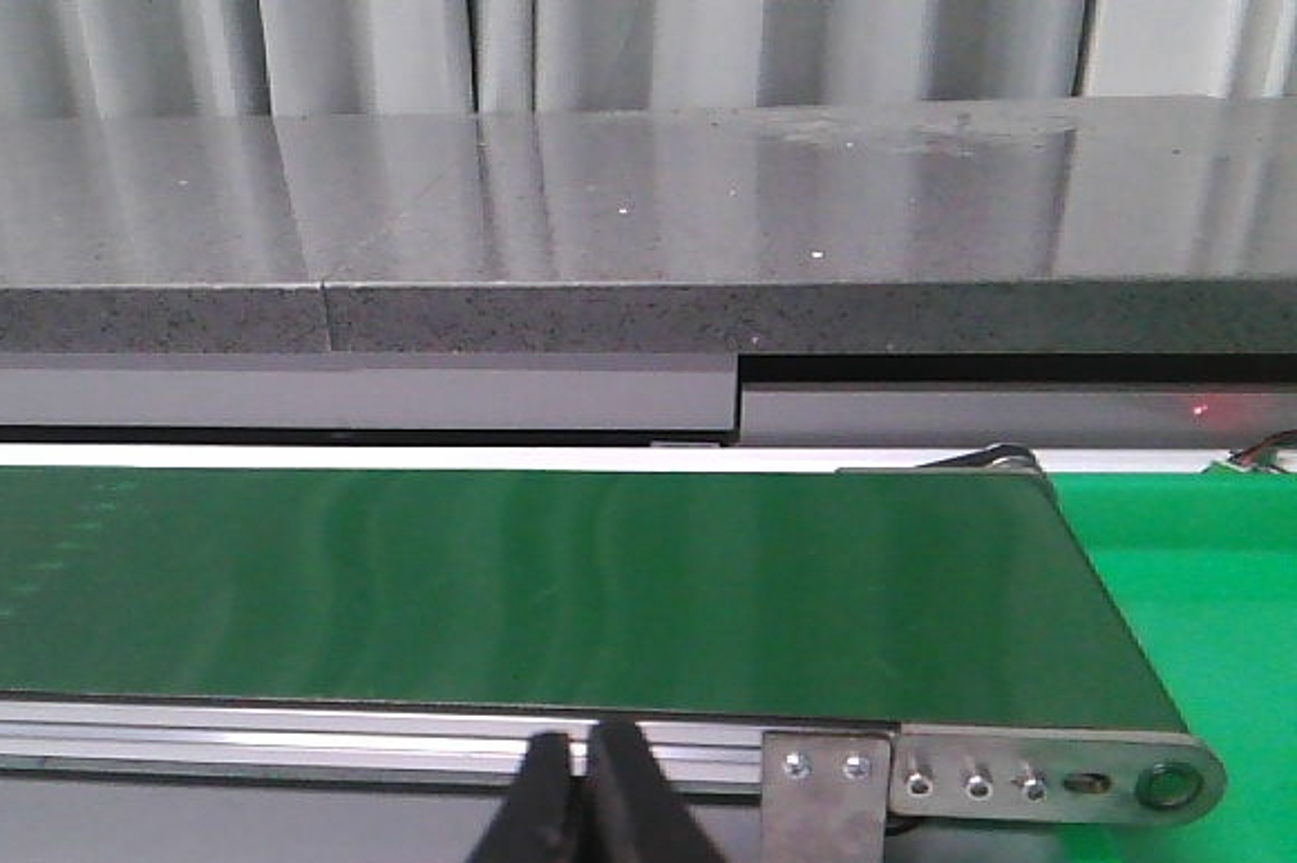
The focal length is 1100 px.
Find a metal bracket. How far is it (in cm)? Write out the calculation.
Pixel: (821, 781)
Endpoints: (761, 826), (884, 831)
Apparent span = √((884 - 761)² + (831 - 826)²) = 123 px
Actual span ≈ 3.3 cm
Depth = focal length × actual span / apparent span = 1100 × 3.3 / 123 = 29.5 cm
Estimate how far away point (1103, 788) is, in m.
0.285
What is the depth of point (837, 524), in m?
0.385
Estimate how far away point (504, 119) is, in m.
1.078
